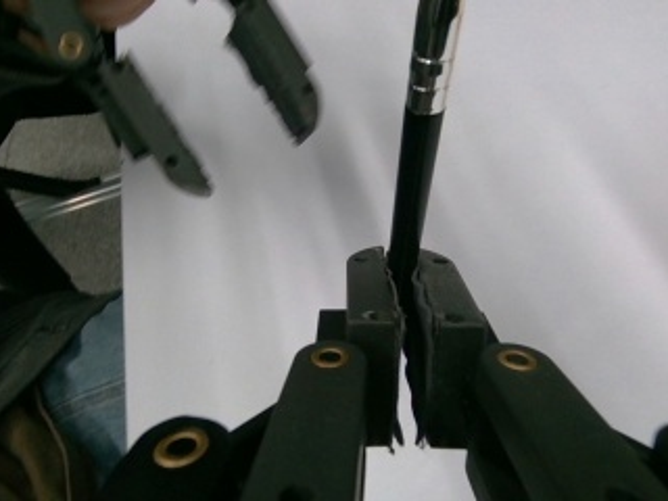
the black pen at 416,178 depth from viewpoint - 0.084 m.
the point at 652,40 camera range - 0.276 m.
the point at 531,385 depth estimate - 0.063 m.
